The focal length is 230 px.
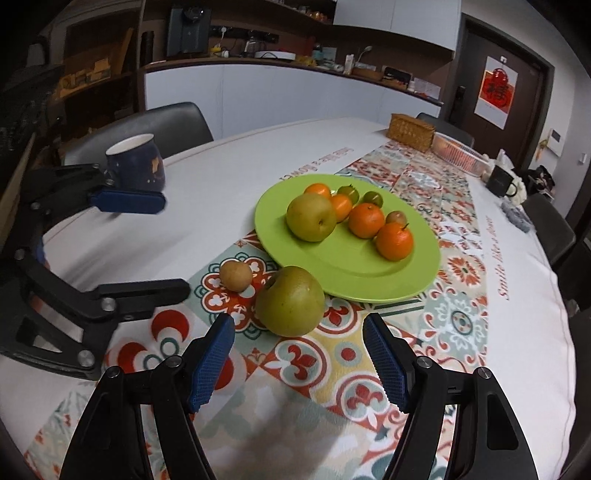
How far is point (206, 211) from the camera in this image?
26.6cm

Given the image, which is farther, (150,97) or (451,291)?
(150,97)

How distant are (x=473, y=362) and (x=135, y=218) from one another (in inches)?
16.74

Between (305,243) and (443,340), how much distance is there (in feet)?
0.55

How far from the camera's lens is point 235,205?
280 mm

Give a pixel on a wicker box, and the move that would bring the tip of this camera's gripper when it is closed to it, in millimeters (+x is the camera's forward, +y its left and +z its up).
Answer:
[412, 132], offset (505, -390, 459)

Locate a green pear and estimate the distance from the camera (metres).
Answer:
(311,217), 0.209 metres

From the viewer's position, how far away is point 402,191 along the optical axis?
377mm

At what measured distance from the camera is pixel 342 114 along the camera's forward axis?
65.72 inches

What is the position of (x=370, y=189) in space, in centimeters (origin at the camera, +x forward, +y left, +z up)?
(31.7, -10.6, 9.6)

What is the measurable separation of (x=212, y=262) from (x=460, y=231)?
14.63 inches

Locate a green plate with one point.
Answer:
[414, 266]

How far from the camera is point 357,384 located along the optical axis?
14.3cm

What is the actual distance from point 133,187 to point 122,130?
0.796 feet

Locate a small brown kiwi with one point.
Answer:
(235,276)

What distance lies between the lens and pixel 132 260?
0.642 feet

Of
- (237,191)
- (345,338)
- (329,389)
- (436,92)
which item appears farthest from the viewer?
(436,92)

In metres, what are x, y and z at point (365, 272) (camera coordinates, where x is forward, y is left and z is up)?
(0.215, -0.065, -0.017)

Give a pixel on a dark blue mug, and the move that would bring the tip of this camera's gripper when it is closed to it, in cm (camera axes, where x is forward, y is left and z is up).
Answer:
(135, 164), offset (9.3, 21.3, 15.3)

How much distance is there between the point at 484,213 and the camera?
394 millimetres

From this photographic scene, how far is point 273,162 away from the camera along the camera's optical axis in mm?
390

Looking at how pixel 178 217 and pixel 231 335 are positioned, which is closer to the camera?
pixel 231 335
